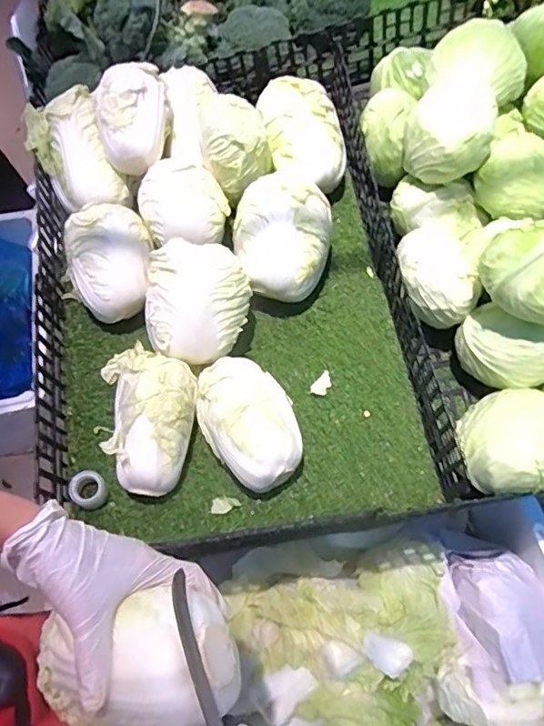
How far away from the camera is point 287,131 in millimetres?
789

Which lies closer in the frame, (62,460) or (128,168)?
(62,460)

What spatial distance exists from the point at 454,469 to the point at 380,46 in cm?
70.3

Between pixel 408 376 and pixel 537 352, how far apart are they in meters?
0.175

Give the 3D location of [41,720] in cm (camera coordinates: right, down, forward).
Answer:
(-16.1, 25.1, 37.2)

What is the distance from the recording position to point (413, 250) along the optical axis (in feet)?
2.225

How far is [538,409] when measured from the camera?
0.599 meters

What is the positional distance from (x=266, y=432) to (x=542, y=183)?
0.467 m

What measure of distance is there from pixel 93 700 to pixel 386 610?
0.537m

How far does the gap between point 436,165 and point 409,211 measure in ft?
0.236

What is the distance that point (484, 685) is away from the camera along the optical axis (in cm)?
78.9

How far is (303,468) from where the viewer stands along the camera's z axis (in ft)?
2.281

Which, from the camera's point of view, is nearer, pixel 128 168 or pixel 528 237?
pixel 528 237

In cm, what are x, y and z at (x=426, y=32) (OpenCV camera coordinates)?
(24.7, -53.1, 85.3)

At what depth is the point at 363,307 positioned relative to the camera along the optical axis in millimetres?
790

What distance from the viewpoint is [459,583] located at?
832 mm

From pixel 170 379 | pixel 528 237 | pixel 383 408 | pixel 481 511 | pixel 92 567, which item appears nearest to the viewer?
pixel 92 567

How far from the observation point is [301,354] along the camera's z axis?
765 mm

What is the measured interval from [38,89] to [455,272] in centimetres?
77.0

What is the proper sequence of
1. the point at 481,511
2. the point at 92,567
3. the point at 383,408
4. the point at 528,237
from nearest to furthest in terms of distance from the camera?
the point at 92,567 → the point at 528,237 → the point at 383,408 → the point at 481,511

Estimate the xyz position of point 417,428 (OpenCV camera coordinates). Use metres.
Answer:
(0.195, 0.087, 0.715)

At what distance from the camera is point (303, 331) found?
0.778m

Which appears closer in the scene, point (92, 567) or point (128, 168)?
point (92, 567)
